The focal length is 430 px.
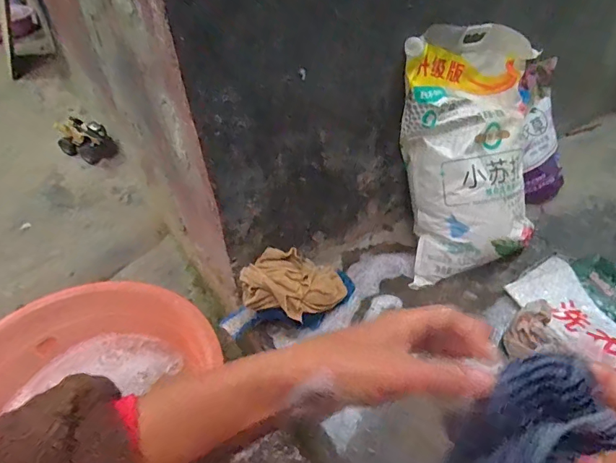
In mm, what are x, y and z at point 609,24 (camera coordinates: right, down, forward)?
(832, -569, 1146)

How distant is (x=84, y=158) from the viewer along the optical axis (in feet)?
4.811

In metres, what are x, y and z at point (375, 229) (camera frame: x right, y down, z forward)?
(0.153, -0.004, 0.975)

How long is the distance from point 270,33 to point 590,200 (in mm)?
890

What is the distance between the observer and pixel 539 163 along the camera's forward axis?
100.7cm

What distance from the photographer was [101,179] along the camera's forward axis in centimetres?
143.5

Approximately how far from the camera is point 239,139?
64.9cm

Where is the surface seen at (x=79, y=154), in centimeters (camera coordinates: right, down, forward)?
(-74.0, -25.0, 146.5)

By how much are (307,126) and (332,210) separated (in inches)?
8.03

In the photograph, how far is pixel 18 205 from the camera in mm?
1336

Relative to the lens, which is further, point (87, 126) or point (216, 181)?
point (87, 126)

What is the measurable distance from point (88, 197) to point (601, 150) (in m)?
1.517

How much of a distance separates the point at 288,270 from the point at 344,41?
0.394 meters

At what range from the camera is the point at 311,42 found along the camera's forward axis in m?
0.638

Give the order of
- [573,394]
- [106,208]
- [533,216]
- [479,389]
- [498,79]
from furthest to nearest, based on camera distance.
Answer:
[106,208] > [533,216] > [498,79] > [479,389] > [573,394]

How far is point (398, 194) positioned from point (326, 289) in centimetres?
30.0

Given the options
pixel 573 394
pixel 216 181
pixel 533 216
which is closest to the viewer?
pixel 573 394

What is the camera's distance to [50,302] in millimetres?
856

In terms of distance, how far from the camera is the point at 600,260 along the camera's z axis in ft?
2.789

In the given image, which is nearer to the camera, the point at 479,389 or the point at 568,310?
the point at 479,389

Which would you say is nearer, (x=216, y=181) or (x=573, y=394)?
(x=573, y=394)

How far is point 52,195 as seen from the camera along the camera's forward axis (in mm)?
1352

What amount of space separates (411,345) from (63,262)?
3.531 ft
